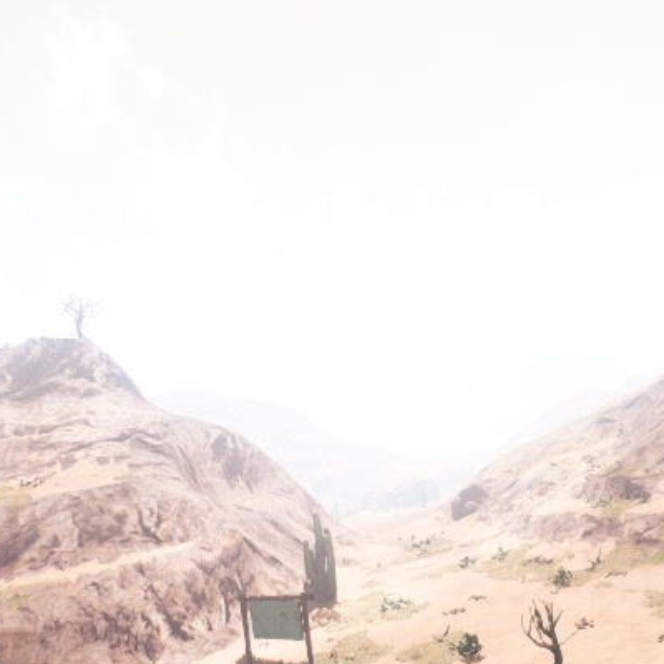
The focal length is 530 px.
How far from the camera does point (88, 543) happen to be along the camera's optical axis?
22.3 metres

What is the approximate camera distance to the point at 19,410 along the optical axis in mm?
38956

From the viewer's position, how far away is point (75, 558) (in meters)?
21.6

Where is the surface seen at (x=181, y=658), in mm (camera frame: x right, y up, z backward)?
(-4972, -11193, -18416)

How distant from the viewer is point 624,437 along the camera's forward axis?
33.9m

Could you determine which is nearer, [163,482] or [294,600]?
[294,600]

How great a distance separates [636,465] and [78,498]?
2768 cm

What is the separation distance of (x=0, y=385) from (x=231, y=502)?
19138 mm

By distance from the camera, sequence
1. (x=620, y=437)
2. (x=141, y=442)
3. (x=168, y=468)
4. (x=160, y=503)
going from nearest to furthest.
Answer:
(x=160, y=503) → (x=168, y=468) → (x=141, y=442) → (x=620, y=437)

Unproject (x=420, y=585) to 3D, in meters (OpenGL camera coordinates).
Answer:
(4.33, -12.14, -24.35)

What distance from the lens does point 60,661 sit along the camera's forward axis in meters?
16.8

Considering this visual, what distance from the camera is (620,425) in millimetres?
43092

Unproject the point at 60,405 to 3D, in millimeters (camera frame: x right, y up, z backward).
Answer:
(-18931, -5514, -40666)

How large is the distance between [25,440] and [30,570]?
13.6m

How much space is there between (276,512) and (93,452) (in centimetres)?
1405

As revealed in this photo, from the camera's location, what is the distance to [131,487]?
25.7 m

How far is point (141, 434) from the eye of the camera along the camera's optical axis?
117 ft

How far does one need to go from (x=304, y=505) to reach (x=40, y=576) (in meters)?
24.4

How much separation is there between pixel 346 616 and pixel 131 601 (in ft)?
25.7

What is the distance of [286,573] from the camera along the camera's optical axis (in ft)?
86.4

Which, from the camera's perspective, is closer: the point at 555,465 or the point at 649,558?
the point at 649,558

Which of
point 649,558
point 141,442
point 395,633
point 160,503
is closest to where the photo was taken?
point 395,633

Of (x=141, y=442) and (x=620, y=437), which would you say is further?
(x=620, y=437)
